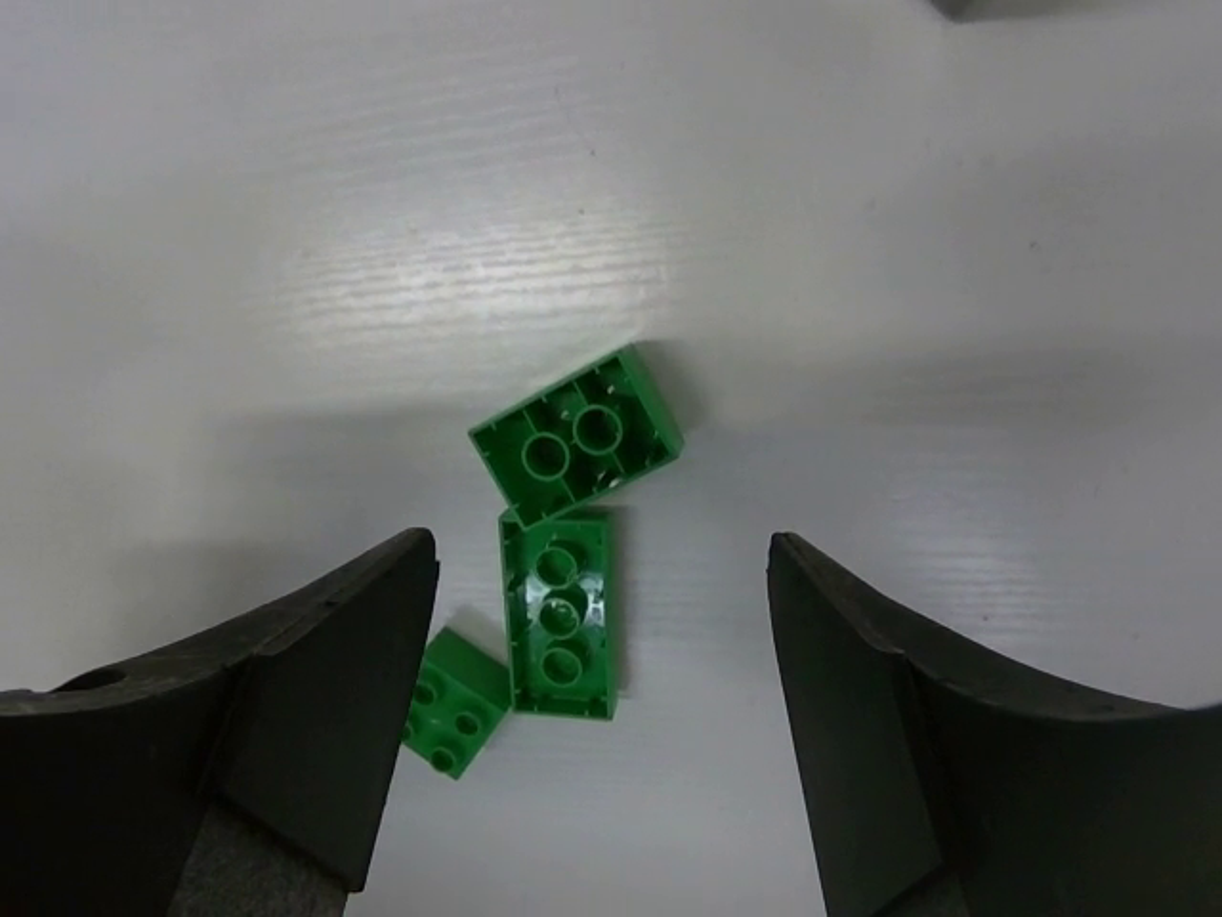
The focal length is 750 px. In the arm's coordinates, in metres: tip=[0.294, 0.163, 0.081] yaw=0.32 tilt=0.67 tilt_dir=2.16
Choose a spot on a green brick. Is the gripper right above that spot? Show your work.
Green brick: pixel (558, 562)
Spot straight below the gripper: (645, 485)
Offset right in the image: about -0.028 m
Offset up in the image: about -0.028 m
Image right, in the arm's axes = (cos(yaw), sin(yaw)) = (cos(0.32), sin(0.32)) = (0.949, 0.315)
Image up, in the arm's axes = (-sin(yaw), cos(yaw)) = (-0.315, 0.949)
Move = offset right * image right + offset up * image up = -0.028 * (0.949, 0.315) + (-0.028) * (-0.315, 0.949) = (-0.018, -0.035) m
New position = tip + move = (0.294, 0.163) + (-0.018, -0.035) = (0.276, 0.128) m
Distance to move = sqrt((-0.018)^2 + (-0.035)^2) = 0.039 m
Lined up (within 0.02 m)? 0.039 >= 0.02, so no
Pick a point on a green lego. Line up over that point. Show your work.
Green lego: pixel (596, 430)
Spot straight below the gripper: (645, 485)
Offset right in the image: about -0.013 m
Offset up in the image: about 0.014 m
Image right, in the arm's axes = (cos(yaw), sin(yaw)) = (cos(0.32), sin(0.32)) = (0.949, 0.315)
Image up, in the arm's axes = (-sin(yaw), cos(yaw)) = (-0.315, 0.949)
Move = offset right * image right + offset up * image up = -0.013 * (0.949, 0.315) + 0.014 * (-0.315, 0.949) = (-0.017, 0.009) m
New position = tip + move = (0.294, 0.163) + (-0.017, 0.009) = (0.277, 0.172) m
Distance to move = sqrt((-0.017)^2 + 0.009^2) = 0.019 m
Lined up already (within 0.02 m)? 0.019 < 0.02, so yes
